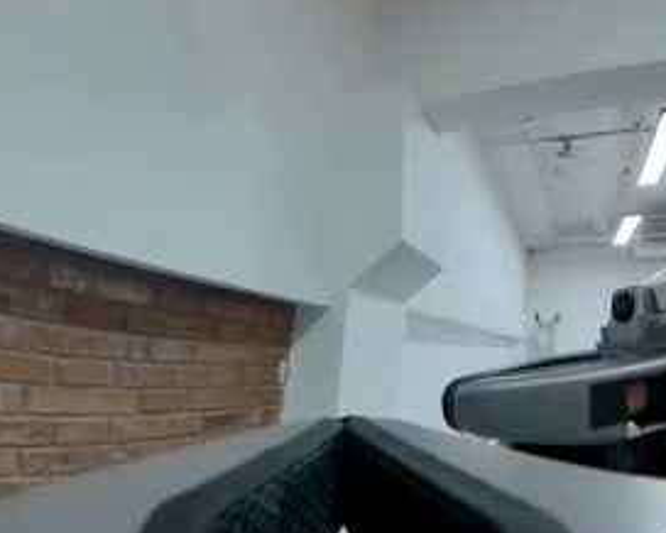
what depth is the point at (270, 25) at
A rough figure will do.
I'd say 892 mm.

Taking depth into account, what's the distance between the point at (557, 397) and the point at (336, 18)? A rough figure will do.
Around 1423 mm, point to point.

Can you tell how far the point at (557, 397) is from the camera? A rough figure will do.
It's 129 mm away.

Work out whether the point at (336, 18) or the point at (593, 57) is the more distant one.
The point at (336, 18) is further.

